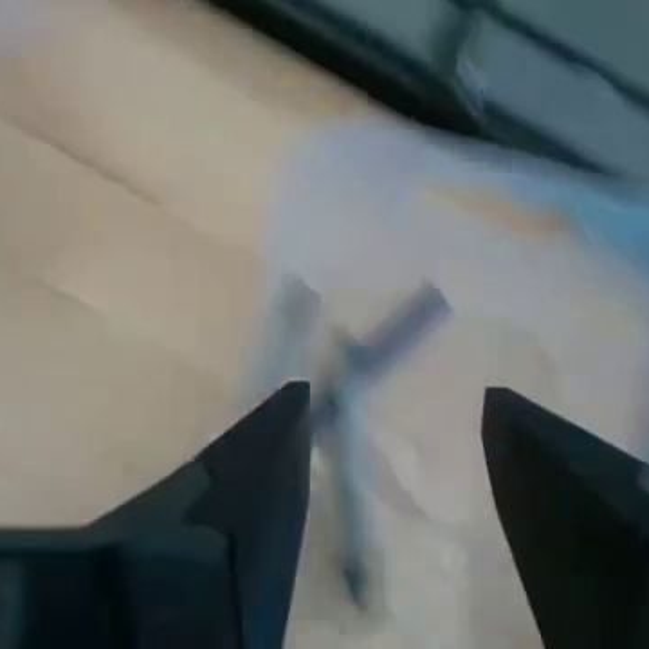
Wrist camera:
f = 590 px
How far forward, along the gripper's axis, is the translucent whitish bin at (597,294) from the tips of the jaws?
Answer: about 15.9 cm
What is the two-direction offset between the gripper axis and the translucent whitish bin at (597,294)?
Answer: right: 10.9 cm, down: 2.8 cm
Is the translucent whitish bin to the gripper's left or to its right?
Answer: right
